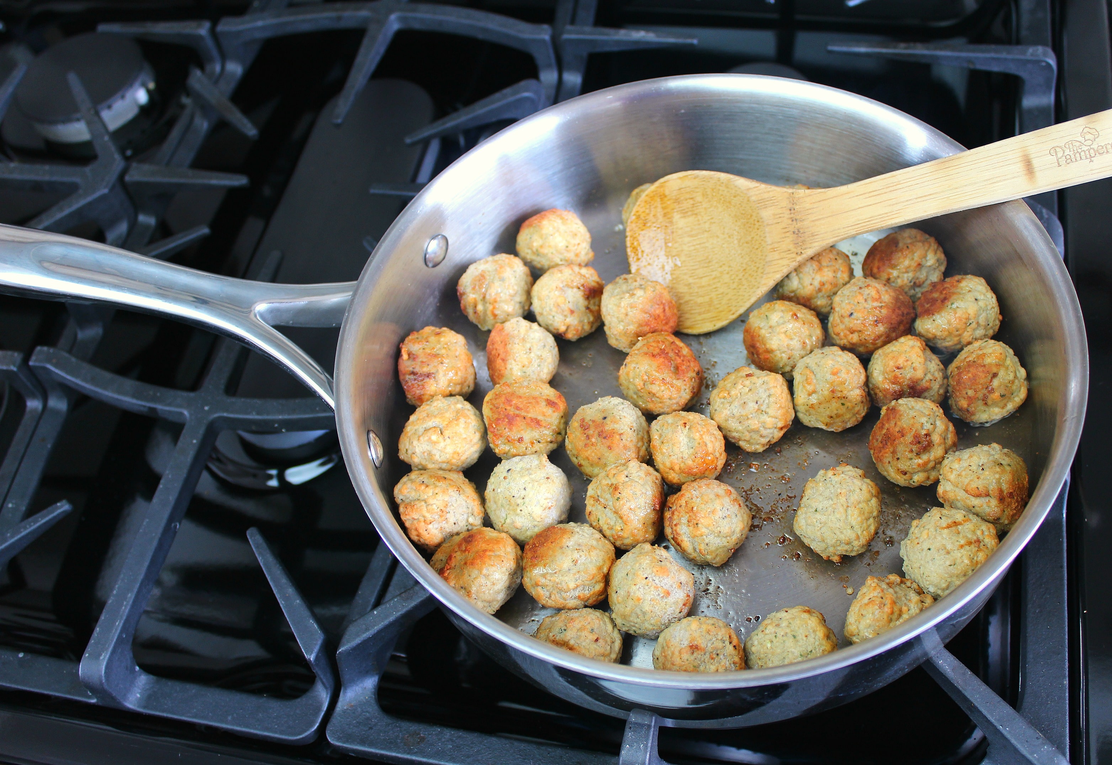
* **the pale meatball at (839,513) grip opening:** 2.8 cm.
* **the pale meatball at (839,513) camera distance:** 39.3 cm.
